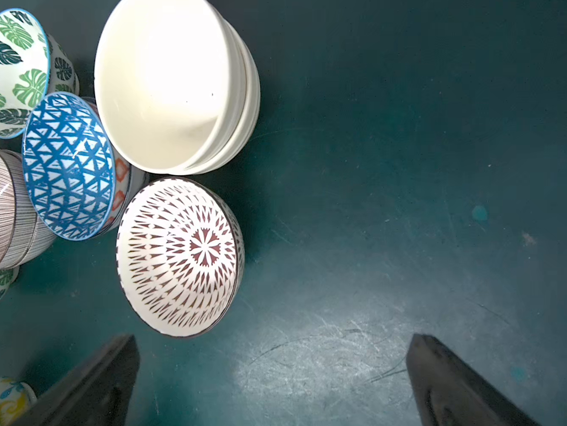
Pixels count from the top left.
Is it an upward or downward move in the gripper's image to point at the top cream bowl located at 170,71?
In image space, the end effector points at the top cream bowl located at 170,71 after moving up.

how far should the hand go to the side and up or down to be in front of the leaf bowl located at 23,67
Roughly is fine.
To line the gripper up with the leaf bowl located at 23,67, it should move 29 cm left and 6 cm up.

How far ahead, along the approach direction, is the blue bowl located at 71,157 from the gripper fingers? Roughly is fine.
Depth-wise, along the approach, the blue bowl located at 71,157 lies in front of the fingers by 21 cm.

how far away is the leaf bowl located at 23,67 from the camera in this shot
Roughly is fine.
Looking through the camera, the leaf bowl located at 23,67 is about 34 cm away.

Relative to the hand, does the top cream bowl located at 170,71 fall on the left or right?
With respect to the fingers, the top cream bowl located at 170,71 is located on the left.

The blue bowl located at 71,157 right of the gripper?
no

Depth estimate for the top cream bowl located at 170,71, please. Roughly is fine.
The estimated depth of the top cream bowl located at 170,71 from the camera is 24 cm.

